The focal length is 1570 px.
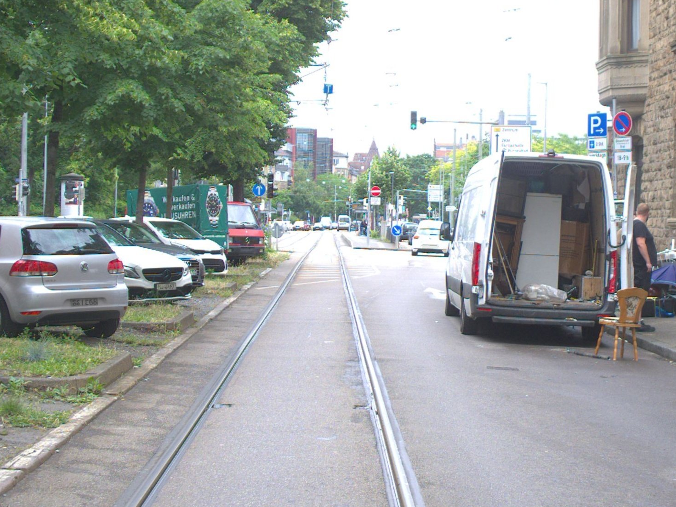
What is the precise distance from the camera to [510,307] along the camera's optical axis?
68.1 ft

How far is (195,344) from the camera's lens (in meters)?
18.8

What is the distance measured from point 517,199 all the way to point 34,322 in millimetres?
7648

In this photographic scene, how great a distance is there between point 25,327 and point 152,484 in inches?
363

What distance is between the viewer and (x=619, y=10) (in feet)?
117

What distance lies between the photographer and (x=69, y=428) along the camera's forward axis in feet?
36.3

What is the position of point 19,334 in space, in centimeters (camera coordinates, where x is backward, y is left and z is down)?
(-1664, 336, 85)

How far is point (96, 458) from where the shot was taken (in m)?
10.1

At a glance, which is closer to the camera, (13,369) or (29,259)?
(13,369)

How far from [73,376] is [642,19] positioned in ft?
77.8

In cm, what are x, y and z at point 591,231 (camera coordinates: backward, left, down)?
(-2247, -363, -31)

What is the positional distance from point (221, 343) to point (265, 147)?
69.5 feet

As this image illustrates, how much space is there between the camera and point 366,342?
1996cm

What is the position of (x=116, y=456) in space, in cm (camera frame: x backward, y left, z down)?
(-1016, 143, 130)

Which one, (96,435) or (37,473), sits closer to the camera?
(37,473)

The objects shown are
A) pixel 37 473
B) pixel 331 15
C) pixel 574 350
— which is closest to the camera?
pixel 37 473

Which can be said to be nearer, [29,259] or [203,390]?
[203,390]

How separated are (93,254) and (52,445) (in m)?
8.27

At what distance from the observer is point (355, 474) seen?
31.9 feet

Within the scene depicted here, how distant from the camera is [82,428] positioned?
443 inches

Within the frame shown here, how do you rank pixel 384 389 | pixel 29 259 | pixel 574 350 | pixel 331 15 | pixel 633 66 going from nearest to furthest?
1. pixel 384 389
2. pixel 29 259
3. pixel 574 350
4. pixel 633 66
5. pixel 331 15

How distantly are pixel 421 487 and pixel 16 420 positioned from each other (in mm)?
3238

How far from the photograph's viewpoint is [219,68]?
21.3 metres
